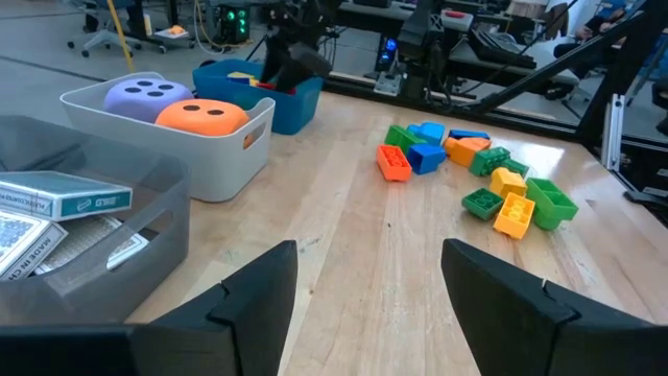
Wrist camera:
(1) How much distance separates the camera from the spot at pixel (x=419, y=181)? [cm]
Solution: The spot at pixel (x=419, y=181) sits about 47.3 centimeters away.
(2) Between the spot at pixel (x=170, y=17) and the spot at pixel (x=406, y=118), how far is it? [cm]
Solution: 315.1 centimeters or so.
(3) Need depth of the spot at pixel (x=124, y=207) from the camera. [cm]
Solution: 29.0 centimeters, roughly.
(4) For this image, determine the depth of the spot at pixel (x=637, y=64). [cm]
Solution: It's 57.2 centimeters away.
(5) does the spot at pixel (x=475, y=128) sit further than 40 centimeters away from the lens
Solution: Yes.
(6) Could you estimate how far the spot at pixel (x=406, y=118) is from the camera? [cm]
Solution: About 66.2 centimeters.
